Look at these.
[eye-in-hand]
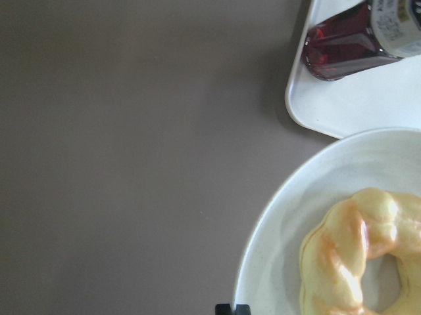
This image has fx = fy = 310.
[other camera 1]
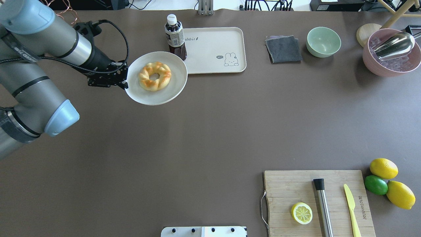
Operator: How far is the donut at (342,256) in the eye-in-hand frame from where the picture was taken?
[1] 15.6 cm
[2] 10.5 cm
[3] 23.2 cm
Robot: [1] 15.6 cm
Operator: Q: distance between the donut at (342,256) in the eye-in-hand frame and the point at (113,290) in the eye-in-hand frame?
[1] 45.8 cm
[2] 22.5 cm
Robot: [2] 22.5 cm
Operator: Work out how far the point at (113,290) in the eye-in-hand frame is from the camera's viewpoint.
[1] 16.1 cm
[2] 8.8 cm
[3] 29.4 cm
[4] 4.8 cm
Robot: [3] 29.4 cm
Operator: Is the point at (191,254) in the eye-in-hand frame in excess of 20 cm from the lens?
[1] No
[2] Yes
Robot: [2] Yes
